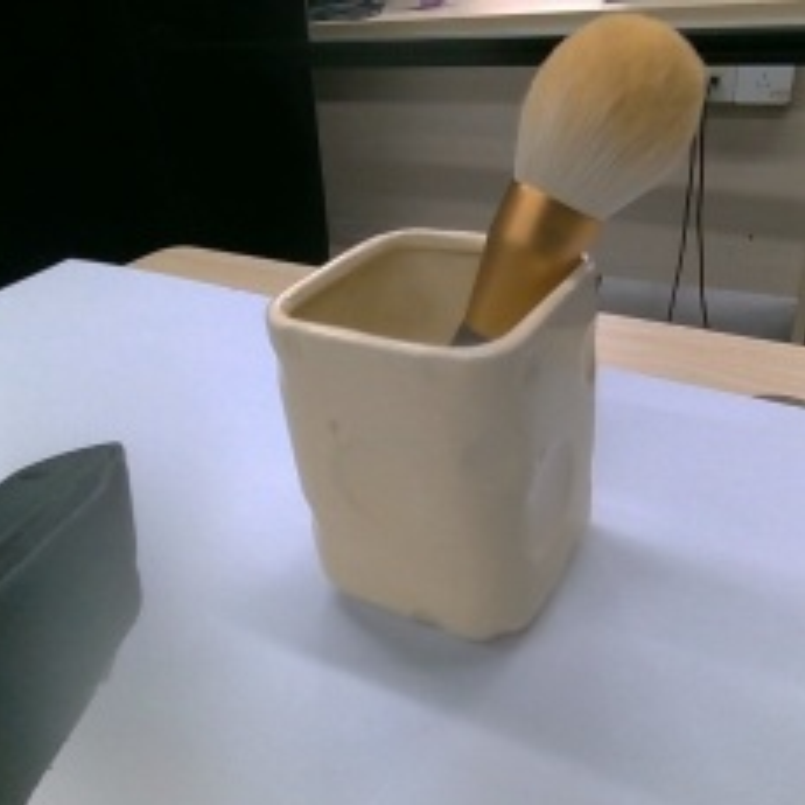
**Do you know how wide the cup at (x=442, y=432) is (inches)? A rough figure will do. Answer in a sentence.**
Side to side, the width of the cup at (x=442, y=432) is about 4 inches.

